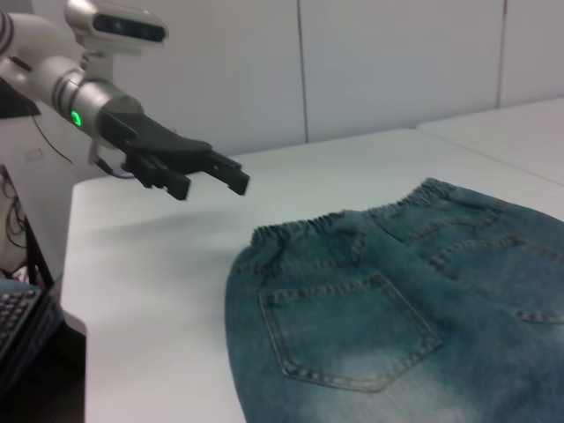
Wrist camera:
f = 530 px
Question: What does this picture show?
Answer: A robot arm with a dark gripper reaches over a white table where a blue denim garment is lying.

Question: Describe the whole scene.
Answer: A blue denim garment with an elasticated waistband and stitched pockets lies on a white table. At the upper left, a white and grey robot arm with a dark two-fingered gripper and a small green light extends over the table. Behind it is a plain white panelled wall, with some dark items and cables at the left edge.

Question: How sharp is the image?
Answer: It is somewhat soft and grainy.

Question: Camera-to-waist at x=308, y=227 range in m?
Answer: approximately 0.569 meters

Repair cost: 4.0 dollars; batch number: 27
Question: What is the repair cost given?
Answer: 4.0 dollars

